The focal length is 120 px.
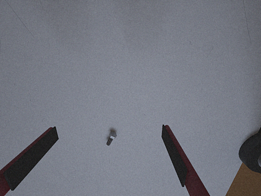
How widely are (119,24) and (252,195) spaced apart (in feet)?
8.341

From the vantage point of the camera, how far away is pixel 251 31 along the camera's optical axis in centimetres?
15.6

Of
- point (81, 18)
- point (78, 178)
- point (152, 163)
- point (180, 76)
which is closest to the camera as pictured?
point (81, 18)

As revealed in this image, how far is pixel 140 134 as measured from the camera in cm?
22.1

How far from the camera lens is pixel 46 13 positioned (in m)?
0.153

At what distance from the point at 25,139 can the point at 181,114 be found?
30.2cm

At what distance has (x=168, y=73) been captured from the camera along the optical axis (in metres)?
0.179

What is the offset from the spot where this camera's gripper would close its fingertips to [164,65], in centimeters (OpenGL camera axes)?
(6.8, 7.7, -7.9)

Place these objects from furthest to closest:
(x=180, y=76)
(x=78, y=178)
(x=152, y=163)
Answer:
(x=78, y=178) > (x=152, y=163) > (x=180, y=76)

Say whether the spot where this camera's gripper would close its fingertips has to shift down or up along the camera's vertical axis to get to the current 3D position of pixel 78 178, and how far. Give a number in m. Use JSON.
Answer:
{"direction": "down", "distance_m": 0.159}

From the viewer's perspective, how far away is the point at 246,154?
8.48 inches

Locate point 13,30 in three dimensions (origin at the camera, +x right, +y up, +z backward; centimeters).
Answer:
(-16.2, 9.3, -16.1)

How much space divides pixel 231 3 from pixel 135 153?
276 millimetres

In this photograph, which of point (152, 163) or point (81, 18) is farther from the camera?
point (152, 163)

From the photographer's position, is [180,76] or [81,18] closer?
[81,18]

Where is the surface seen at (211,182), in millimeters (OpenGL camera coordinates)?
(185, -194, -266)

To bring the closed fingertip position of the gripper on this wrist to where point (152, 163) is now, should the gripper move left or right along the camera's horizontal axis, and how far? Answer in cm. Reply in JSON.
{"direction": "right", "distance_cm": 6.3}

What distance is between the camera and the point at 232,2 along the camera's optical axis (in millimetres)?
146

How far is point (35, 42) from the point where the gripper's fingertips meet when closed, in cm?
17.5

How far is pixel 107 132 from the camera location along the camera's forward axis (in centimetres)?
22.1

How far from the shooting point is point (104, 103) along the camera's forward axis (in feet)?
0.653

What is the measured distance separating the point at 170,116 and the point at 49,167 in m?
0.283

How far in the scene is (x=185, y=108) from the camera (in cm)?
19.9

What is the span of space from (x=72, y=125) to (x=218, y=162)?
305 mm

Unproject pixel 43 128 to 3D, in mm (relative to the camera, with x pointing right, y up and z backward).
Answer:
(-164, -57, -220)

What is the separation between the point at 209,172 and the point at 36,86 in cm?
37.9
